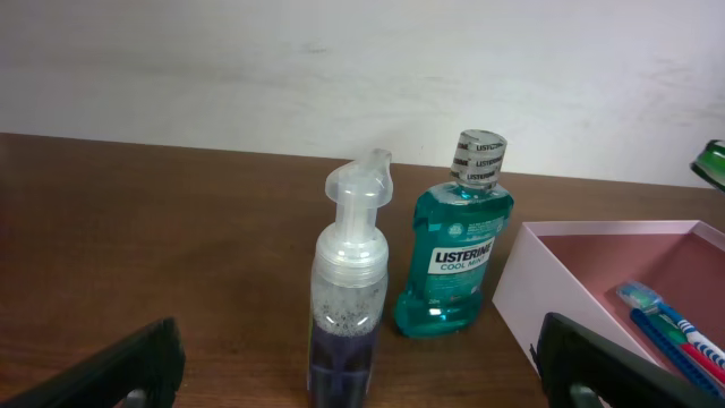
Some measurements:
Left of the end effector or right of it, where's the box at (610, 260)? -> right
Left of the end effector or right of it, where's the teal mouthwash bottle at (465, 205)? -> right
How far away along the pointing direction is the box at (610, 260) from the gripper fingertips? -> about 20.9 centimetres
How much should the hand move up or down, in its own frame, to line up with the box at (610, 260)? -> down 12.1 centimetres
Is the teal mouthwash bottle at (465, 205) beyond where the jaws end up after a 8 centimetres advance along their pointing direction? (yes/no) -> yes
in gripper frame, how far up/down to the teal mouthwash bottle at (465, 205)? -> down 3.7 centimetres
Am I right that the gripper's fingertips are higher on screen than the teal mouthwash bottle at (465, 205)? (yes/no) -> no
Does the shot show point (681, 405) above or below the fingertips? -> below
